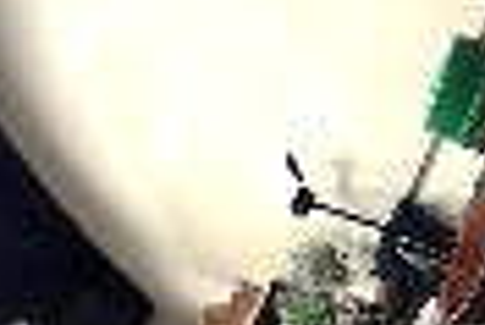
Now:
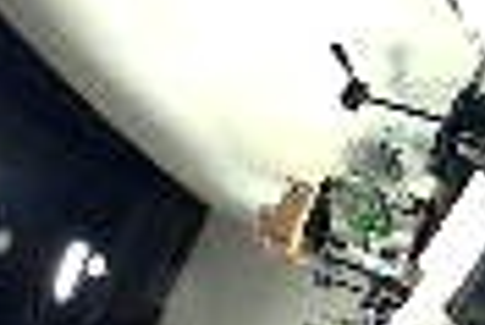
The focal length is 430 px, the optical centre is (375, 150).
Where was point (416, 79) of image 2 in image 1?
[361, 189]
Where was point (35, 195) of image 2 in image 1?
out of view
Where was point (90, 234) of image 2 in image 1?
[33, 319]
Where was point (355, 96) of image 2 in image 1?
[305, 203]
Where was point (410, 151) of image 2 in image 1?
[355, 255]
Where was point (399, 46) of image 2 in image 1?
[347, 159]
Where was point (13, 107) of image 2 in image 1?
out of view
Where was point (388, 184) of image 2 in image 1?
[333, 286]
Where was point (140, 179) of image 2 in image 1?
[88, 269]
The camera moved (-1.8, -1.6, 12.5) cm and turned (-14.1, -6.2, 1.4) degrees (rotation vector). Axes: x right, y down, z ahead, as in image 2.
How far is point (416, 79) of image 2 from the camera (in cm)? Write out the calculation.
Same point in image 1: (361, 189)
Lens distortion: small
Without the rotation = (361, 189) rotated by (14.1, 6.2, -1.4) degrees = (408, 82)
Disparity in x = 408 - 416 = -8 px, too small to triangulate
Depth by eye ~ 139.1 cm
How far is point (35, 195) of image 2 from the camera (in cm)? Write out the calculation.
Same point in image 1: out of view, so can't triangulate
Depth by eye ~ 310.6 cm
